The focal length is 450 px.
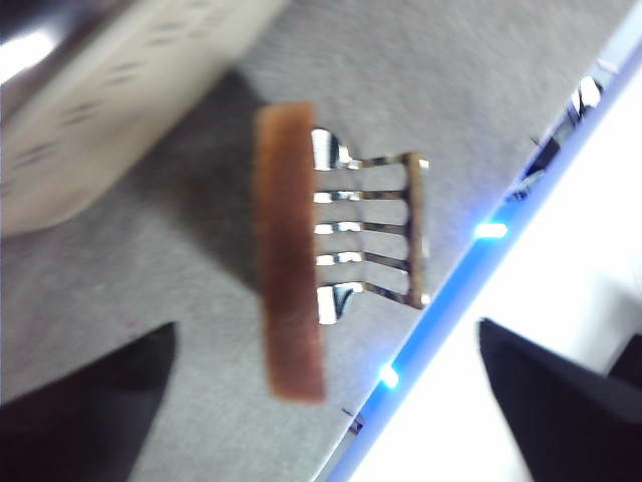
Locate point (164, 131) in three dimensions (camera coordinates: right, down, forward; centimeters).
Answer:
(-8.0, -5.4, 22.3)

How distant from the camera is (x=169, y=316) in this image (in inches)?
10.10

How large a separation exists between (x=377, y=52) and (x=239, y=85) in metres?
0.09

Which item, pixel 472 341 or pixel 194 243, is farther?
pixel 472 341

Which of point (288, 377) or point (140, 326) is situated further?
point (140, 326)

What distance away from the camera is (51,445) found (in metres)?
0.05

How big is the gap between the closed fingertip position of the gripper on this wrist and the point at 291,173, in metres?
0.05

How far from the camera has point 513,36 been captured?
302mm

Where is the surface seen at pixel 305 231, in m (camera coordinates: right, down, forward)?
(-0.006, -0.003, 0.128)

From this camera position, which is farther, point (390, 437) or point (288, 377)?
point (390, 437)

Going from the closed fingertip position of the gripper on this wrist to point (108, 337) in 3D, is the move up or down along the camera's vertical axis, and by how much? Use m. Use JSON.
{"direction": "down", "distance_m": 0.023}

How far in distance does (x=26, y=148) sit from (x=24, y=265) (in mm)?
169

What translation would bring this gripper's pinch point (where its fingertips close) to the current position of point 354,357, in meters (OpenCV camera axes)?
(0.016, 0.045, 0.169)

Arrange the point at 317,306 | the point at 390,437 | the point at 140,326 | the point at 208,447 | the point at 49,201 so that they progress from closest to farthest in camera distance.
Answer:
the point at 208,447 < the point at 317,306 < the point at 49,201 < the point at 140,326 < the point at 390,437

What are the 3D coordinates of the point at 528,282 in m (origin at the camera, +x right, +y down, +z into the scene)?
(0.141, 0.029, 0.324)

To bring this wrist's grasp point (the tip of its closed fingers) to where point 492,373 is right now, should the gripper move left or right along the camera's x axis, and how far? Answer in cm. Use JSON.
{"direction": "right", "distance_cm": 3.6}

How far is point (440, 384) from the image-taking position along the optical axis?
91mm

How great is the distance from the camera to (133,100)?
0.444 feet

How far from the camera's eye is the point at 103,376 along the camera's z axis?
79mm

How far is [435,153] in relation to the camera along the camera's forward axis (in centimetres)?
29.4

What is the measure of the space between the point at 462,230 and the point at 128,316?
21.1cm

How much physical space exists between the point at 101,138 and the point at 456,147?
0.729ft

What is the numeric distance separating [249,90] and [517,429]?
0.785 feet

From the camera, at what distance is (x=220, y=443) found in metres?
0.08

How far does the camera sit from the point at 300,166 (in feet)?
0.43

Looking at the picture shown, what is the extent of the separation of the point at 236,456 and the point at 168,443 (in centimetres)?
3.1

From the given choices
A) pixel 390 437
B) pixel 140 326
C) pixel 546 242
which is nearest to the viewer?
pixel 140 326
